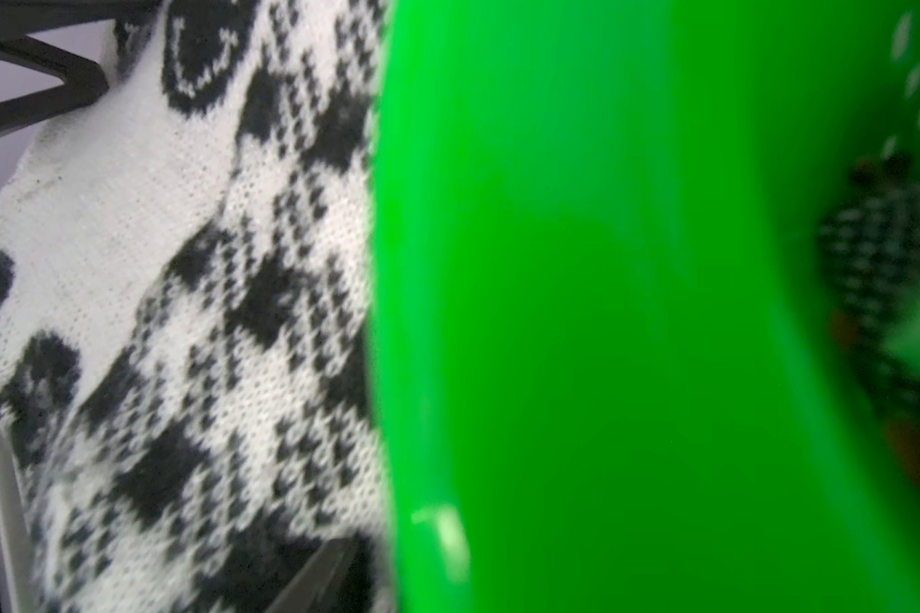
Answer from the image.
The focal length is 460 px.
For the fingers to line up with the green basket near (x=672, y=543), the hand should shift 1.7 cm right.
